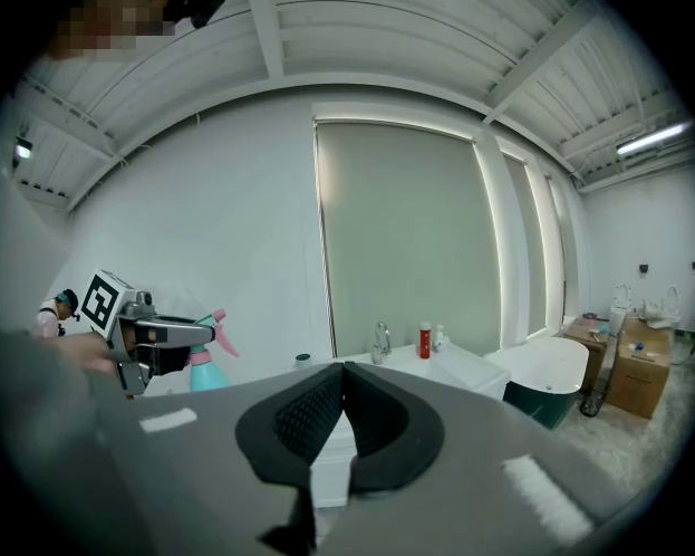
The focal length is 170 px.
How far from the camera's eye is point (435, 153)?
1.162 m

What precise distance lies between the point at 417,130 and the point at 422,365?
1806mm

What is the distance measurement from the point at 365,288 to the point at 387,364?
477 millimetres

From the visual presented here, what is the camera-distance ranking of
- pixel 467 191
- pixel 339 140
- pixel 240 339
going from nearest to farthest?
pixel 240 339
pixel 339 140
pixel 467 191

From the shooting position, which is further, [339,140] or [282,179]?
[339,140]

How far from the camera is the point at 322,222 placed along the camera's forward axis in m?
1.042

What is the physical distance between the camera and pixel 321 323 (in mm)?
900

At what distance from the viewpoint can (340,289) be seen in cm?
105.9

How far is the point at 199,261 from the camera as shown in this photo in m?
0.811

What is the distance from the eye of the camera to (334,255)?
1.053 metres

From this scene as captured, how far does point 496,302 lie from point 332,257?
1.518 meters

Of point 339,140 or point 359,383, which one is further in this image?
point 339,140

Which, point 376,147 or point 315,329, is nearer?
point 315,329

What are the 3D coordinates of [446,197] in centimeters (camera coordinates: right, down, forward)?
(79.7, -65.0, 116.9)

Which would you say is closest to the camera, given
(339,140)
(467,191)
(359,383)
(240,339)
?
(359,383)

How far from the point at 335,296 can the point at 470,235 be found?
1.199 metres

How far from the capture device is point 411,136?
1132 millimetres

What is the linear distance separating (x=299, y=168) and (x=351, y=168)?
385 millimetres

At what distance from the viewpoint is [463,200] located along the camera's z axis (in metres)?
1.193

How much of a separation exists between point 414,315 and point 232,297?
1.167 metres

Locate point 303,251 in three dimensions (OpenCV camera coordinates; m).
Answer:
(-0.236, -0.143, 0.890)

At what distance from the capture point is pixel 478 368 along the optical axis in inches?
25.60

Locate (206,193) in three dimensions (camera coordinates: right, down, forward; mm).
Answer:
(-887, -537, 814)
